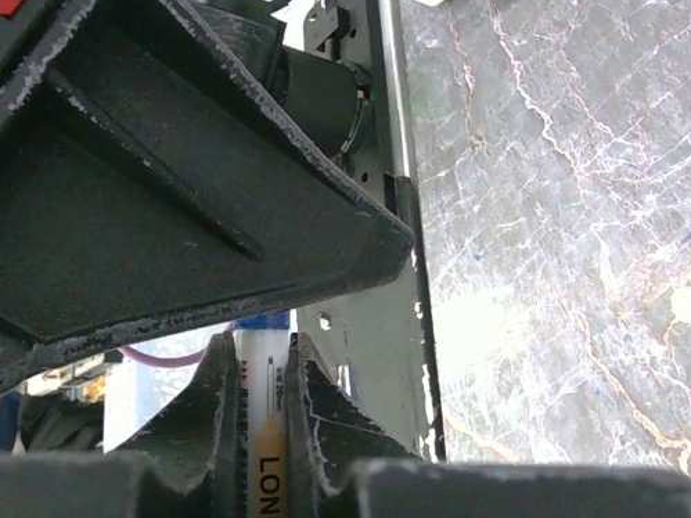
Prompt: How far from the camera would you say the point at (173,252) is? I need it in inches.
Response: 4.0 inches

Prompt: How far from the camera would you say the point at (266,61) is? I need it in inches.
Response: 12.1 inches

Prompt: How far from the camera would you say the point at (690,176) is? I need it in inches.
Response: 9.1 inches

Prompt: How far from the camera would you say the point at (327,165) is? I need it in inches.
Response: 4.6 inches

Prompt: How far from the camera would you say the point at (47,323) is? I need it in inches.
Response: 3.4 inches

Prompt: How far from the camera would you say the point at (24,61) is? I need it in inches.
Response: 3.1 inches

